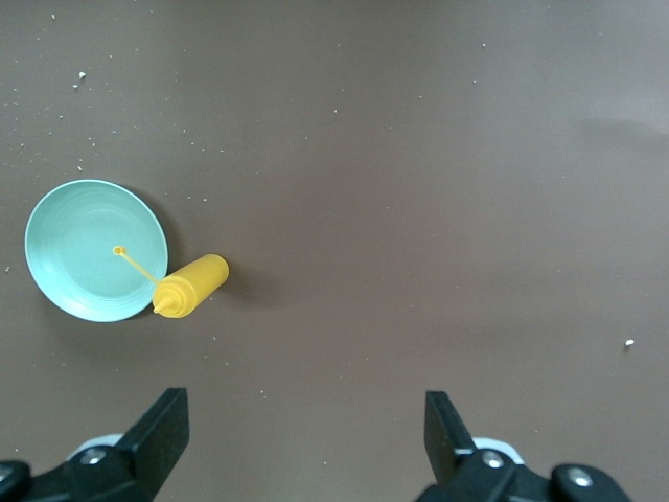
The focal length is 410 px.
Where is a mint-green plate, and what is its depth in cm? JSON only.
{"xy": [87, 217], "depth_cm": 56.1}
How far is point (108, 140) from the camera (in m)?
0.548
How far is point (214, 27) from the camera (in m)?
0.522
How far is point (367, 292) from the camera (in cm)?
57.7
